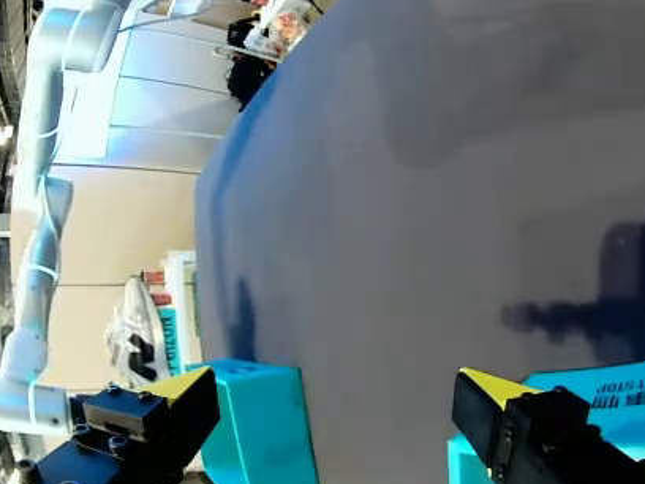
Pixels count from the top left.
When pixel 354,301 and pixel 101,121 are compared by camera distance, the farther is pixel 101,121.
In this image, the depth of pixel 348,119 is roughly 47.9 cm.
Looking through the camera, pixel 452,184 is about 33.4 cm away.
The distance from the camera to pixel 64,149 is 155.5 cm.
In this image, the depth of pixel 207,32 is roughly 257.3 cm.
